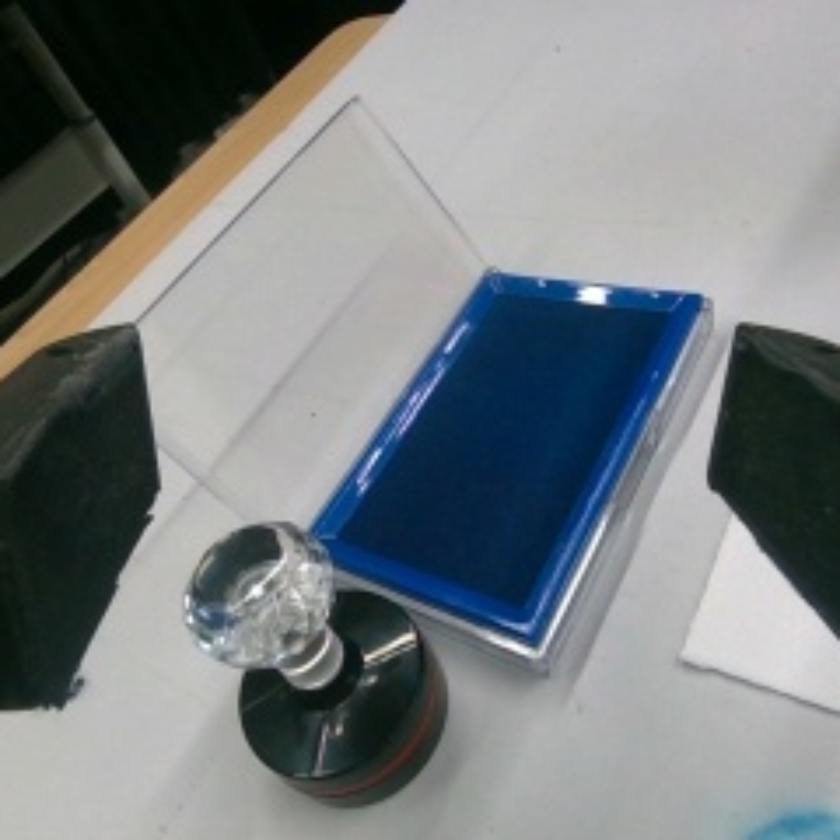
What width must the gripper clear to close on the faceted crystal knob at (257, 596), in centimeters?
about 3.1 cm

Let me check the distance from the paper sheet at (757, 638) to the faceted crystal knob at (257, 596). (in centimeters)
about 12.5 cm

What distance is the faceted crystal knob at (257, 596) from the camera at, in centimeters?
about 16.0 cm

